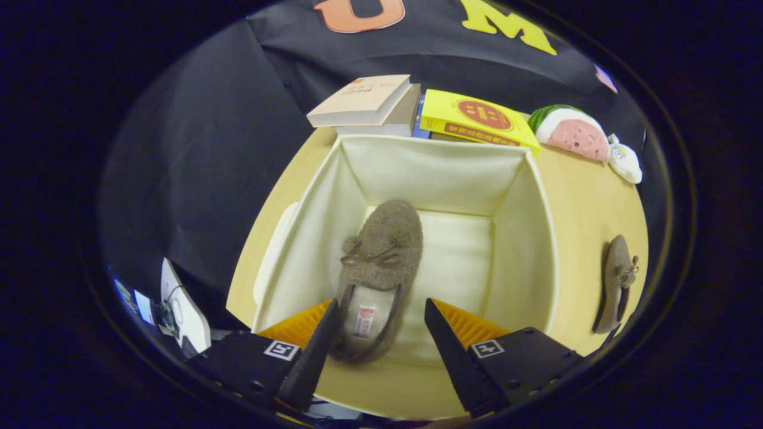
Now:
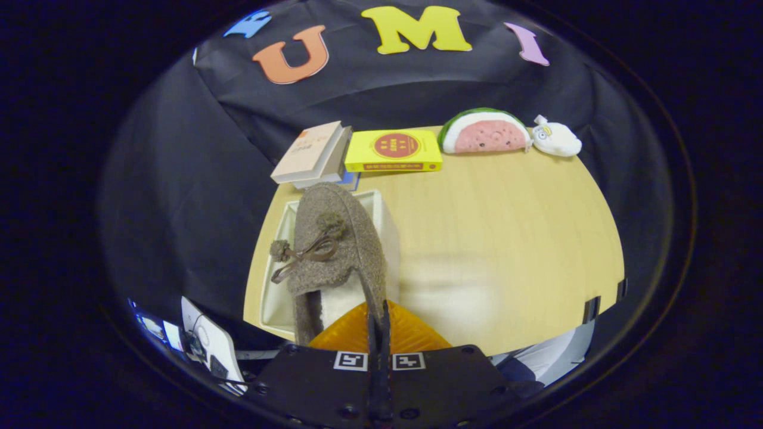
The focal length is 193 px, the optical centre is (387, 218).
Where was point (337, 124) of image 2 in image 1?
[406, 77]
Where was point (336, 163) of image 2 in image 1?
[406, 114]
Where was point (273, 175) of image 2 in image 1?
[312, 114]
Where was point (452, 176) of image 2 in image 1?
[545, 168]
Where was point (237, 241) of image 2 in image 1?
[241, 201]
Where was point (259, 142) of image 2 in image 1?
[294, 89]
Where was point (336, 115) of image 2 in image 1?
[401, 71]
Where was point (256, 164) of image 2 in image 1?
[285, 113]
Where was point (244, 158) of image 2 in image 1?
[273, 105]
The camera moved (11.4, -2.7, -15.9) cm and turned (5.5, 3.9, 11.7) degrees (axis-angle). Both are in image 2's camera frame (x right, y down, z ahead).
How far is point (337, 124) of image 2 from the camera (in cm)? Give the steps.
In image 1: (406, 77)
Lens distortion: too large to triangulate
Estimated depth: about 57.9 cm
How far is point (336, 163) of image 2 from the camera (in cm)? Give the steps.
In image 1: (406, 114)
Lens distortion: too large to triangulate
Estimated depth: about 50.2 cm
